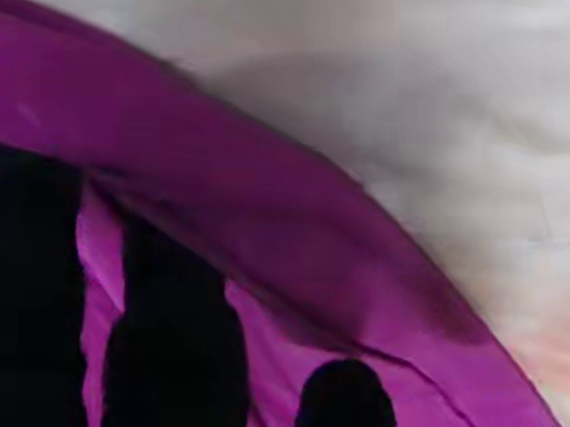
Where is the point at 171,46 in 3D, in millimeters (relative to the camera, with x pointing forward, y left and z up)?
(113, 16, 24)

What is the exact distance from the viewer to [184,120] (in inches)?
4.66

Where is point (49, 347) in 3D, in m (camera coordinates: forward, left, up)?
(0.098, 0.029, -0.017)

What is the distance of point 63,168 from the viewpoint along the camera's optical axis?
11.8 centimetres

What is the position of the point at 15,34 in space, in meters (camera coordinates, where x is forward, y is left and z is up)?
(0.111, 0.039, 0.026)

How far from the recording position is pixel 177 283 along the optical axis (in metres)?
0.125

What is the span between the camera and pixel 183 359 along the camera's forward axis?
11.5 centimetres

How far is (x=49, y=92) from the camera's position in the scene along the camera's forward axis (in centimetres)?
11.5

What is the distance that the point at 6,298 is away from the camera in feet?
0.327

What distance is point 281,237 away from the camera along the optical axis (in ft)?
0.433

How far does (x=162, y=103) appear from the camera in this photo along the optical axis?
11.7 cm

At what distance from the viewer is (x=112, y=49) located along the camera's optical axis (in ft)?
0.371
